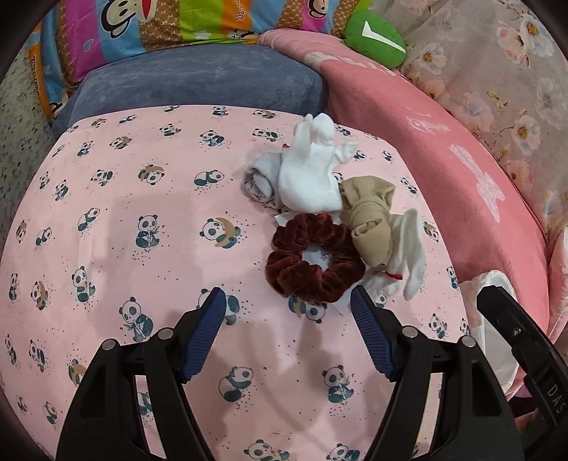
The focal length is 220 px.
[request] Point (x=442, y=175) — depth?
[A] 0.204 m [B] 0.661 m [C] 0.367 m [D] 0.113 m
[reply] [C]
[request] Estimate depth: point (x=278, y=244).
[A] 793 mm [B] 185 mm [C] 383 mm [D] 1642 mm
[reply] [B]
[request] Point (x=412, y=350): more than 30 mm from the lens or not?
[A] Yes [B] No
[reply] [A]
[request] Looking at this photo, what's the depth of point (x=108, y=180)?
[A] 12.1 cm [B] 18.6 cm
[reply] [B]
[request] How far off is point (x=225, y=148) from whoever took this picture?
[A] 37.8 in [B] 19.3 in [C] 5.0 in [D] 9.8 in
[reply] [D]
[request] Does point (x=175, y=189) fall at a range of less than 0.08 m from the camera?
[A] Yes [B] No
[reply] [B]
